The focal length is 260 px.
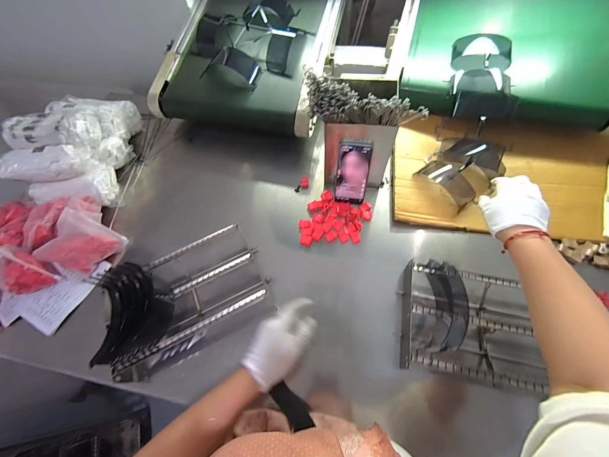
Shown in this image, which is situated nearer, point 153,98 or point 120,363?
point 120,363

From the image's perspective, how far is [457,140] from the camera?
69.5 cm

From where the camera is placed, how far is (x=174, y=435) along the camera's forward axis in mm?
339

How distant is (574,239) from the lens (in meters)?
0.58

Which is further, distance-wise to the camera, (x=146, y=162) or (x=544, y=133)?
(x=146, y=162)

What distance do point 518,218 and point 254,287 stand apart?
50.6 centimetres

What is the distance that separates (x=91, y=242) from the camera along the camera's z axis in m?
0.58

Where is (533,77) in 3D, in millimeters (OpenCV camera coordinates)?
(590, -389, 667)

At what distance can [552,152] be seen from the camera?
0.67 metres

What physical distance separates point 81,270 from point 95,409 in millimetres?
954

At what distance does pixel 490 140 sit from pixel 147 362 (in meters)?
0.99

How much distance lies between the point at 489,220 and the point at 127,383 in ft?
2.38

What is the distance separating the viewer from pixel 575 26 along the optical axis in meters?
0.69

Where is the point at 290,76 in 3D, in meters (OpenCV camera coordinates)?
(-0.039, -0.426, 0.726)

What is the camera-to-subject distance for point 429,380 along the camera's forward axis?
59.9cm

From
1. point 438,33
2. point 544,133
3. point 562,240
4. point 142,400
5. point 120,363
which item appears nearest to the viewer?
point 120,363

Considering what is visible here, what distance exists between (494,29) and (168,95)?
0.95 meters

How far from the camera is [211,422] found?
1.131 ft

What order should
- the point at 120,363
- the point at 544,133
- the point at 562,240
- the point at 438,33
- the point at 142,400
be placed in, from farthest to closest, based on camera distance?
the point at 142,400 → the point at 438,33 → the point at 544,133 → the point at 562,240 → the point at 120,363

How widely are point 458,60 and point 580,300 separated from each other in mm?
681

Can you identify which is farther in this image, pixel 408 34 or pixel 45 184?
pixel 408 34

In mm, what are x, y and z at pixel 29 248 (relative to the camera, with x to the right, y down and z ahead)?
(-642, 47, 604)

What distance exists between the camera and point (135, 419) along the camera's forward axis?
42.16 inches
